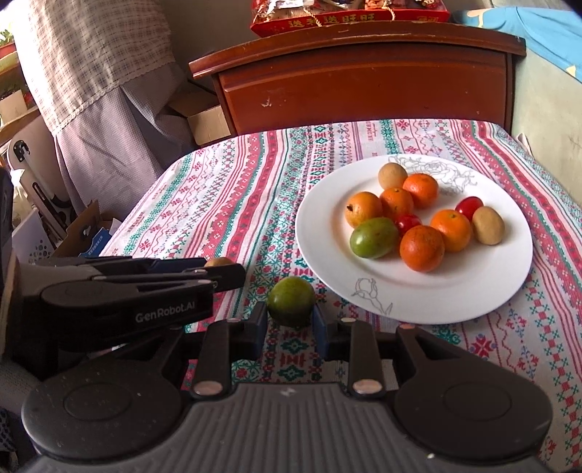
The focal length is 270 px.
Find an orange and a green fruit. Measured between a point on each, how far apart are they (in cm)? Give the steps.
Orange: pixel (453, 225), depth ≈ 16.6 cm
Green fruit: pixel (374, 237), depth ≈ 18.0 cm
Gap in the image plane ≈ 5.8 cm
Depth gap = 18.0 - 16.6 = 1.4 cm
Straight-line distance = √(gap in the image plane² + depth gap²) = √(5.8² + 1.4²) = 6.0 cm
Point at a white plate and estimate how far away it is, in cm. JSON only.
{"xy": [479, 278], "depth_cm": 15.1}
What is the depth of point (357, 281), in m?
0.173
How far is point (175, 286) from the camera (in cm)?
12.1
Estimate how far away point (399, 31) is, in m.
0.237
